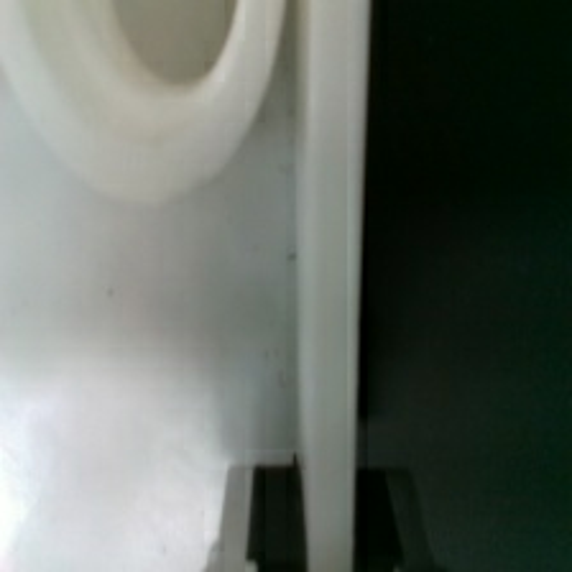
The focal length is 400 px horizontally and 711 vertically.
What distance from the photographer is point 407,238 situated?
88 millimetres

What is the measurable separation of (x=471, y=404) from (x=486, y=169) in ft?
0.107

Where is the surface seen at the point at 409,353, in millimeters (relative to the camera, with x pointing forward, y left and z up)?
(94, -28, -9)

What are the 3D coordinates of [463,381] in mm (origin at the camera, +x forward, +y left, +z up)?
(97, -41, -13)

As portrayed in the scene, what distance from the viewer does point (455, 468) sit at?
0.332 ft

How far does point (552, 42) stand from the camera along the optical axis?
8.3 cm

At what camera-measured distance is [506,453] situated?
4.03 inches

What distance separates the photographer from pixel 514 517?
0.107 metres

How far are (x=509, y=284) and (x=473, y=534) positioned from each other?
4.0 centimetres

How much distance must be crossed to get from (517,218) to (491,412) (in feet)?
0.091

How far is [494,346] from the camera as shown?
0.096m

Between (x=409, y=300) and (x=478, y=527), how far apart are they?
0.043 meters

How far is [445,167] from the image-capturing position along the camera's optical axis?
0.282 feet

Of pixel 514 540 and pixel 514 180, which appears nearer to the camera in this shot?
pixel 514 180

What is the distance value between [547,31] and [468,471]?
0.060 metres

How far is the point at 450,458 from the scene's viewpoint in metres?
0.100

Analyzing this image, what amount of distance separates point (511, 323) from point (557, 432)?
2.4 centimetres

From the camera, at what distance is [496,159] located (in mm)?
87

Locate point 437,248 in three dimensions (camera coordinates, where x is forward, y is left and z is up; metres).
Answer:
(0.090, -0.033, 0.004)
